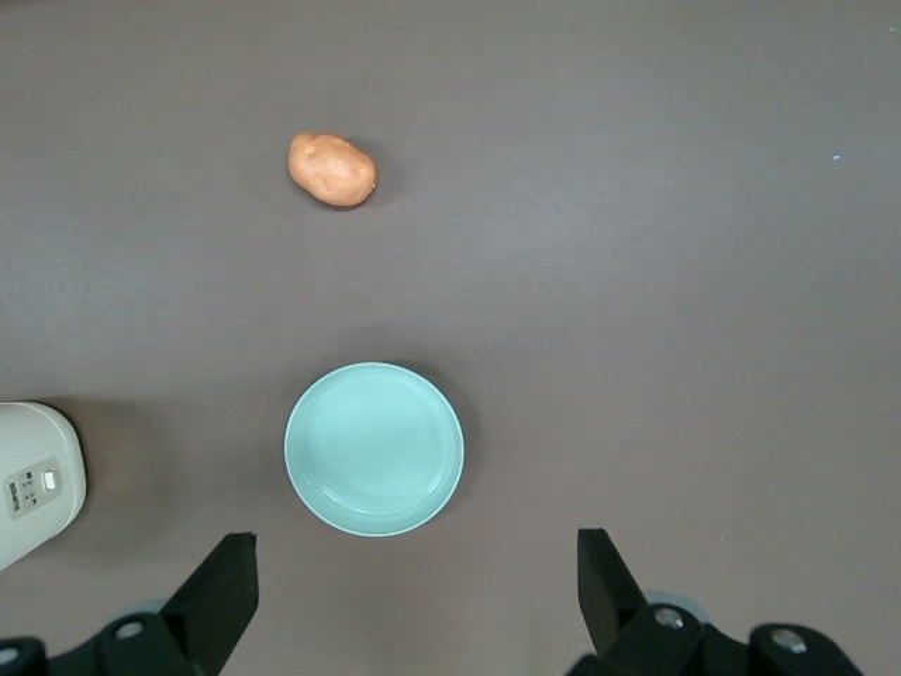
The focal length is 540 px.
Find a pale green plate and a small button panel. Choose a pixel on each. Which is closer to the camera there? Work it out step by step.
Pale green plate: at (373, 449), depth: about 62.1 cm
Small button panel: at (31, 486), depth: about 53.8 cm
Depths: 53.8 < 62.1
Closer: small button panel
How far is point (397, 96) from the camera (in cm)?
59.1
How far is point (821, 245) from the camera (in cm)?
60.5
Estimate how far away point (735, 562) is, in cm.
64.3
